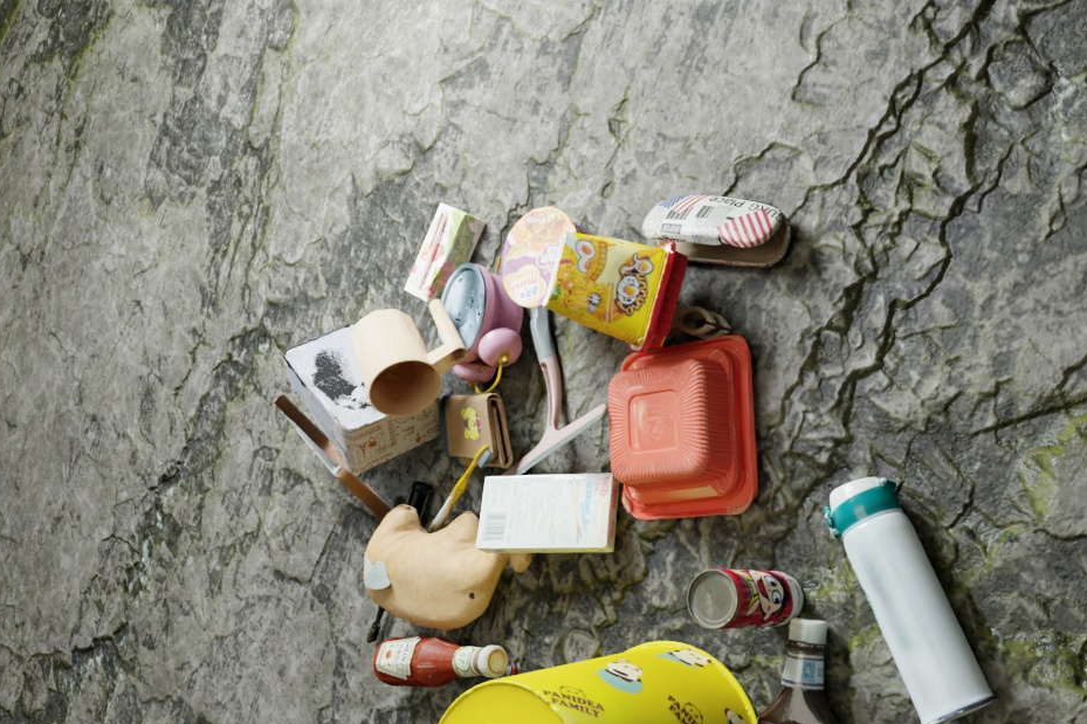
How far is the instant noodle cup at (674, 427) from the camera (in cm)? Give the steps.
Opposite edges: (693, 341), (691, 517)
Actual size: about 18.2 cm
Size in pixels = sqrt((693 - 691)^2 + (517 - 341)^2) = 176 px
Focal length: about 1070 px
Depth = focal length * actual size / size in pixels = 1070 * 18.2 / 176 = 110.6 cm
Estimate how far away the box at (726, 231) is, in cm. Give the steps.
Opposite edges: (642, 224), (790, 237)
Actual size: about 15.3 cm
Size in pixels = sqrt((790 - 642)^2 + (237 - 224)^2) = 149 px
Depth = focal length * actual size / size in pixels = 1070 * 15.3 / 149 = 109.9 cm
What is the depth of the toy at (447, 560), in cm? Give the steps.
Opposite edges: (363, 561), (530, 561)
Actual size: about 19.5 cm
Size in pixels = 530 - 363 = 167 px
Depth = focal length * actual size / size in pixels = 1070 * 19.5 / 167 = 124.9 cm
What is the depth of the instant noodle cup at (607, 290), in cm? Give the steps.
Opposite edges: (556, 267), (677, 303)
Actual size: about 12.9 cm
Size in pixels = sqrt((677 - 556)^2 + (303 - 267)^2) = 126 px
Depth = focal length * actual size / size in pixels = 1070 * 12.9 / 126 = 109.5 cm
